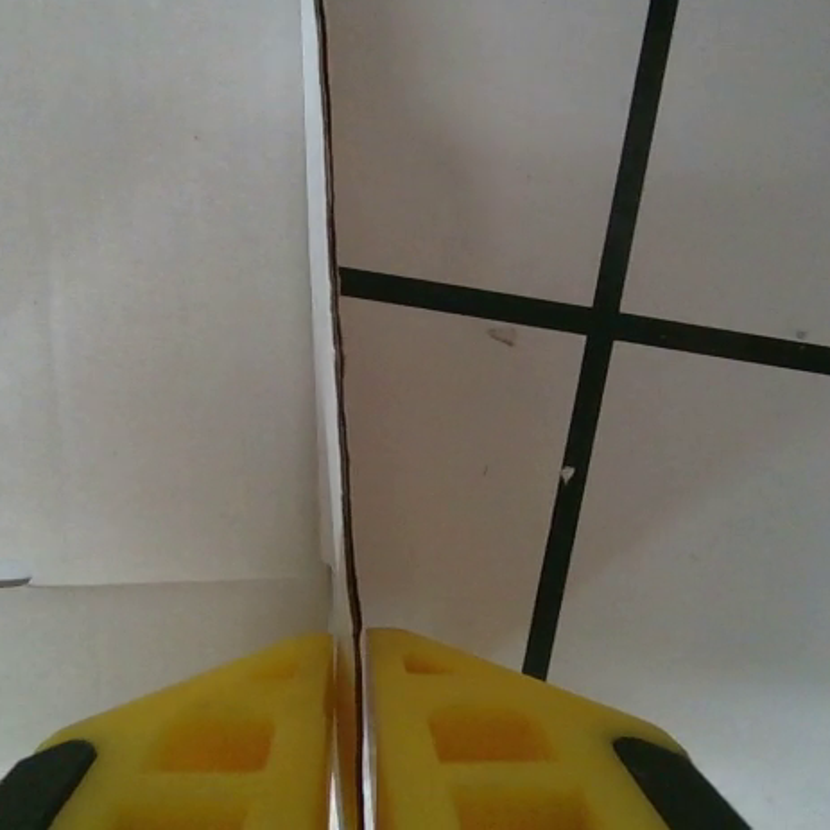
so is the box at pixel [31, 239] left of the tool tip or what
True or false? true
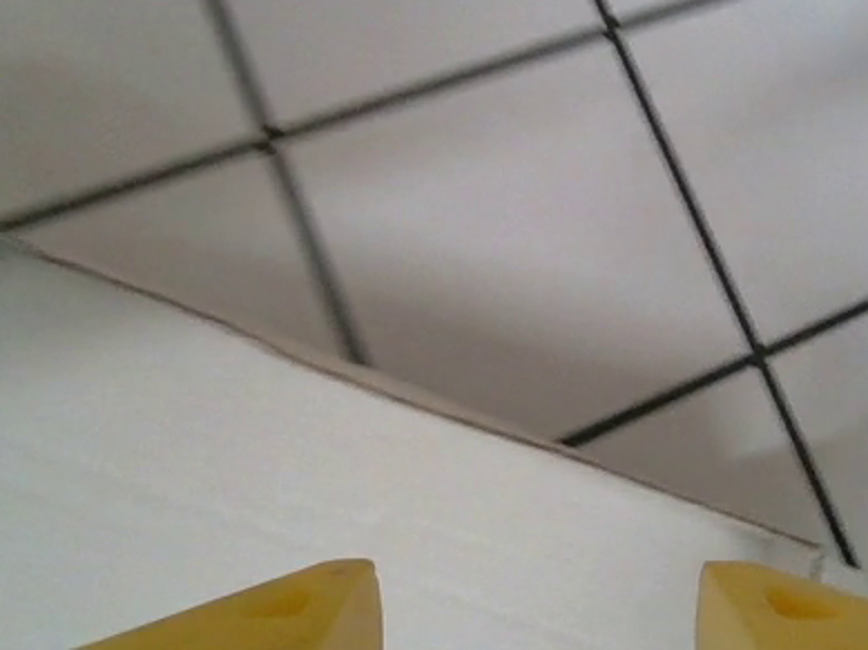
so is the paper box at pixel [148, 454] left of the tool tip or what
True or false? true
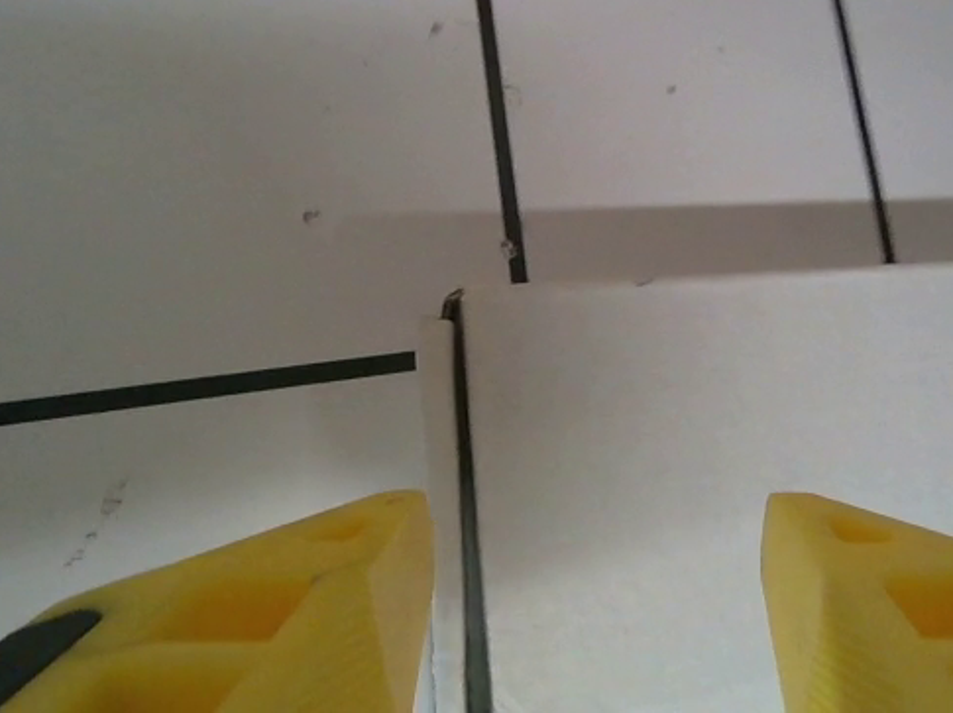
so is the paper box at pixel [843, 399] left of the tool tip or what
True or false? false
